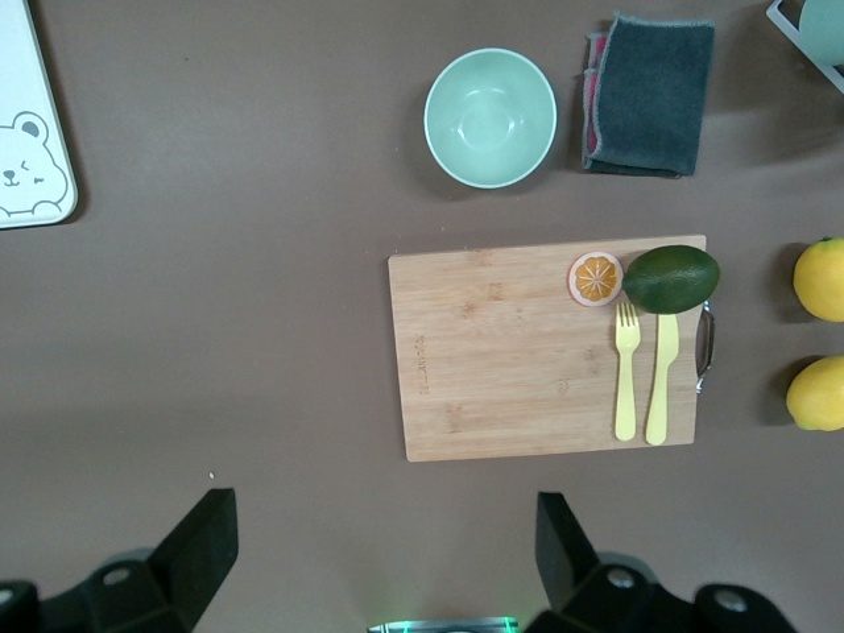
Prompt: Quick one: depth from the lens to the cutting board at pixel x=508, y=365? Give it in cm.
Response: 56

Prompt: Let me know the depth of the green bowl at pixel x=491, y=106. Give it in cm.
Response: 49

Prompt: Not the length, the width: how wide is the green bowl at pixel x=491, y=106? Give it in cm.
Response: 12

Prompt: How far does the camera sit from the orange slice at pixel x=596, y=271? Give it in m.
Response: 0.53

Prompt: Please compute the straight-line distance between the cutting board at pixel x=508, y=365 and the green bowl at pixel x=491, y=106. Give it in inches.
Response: 11

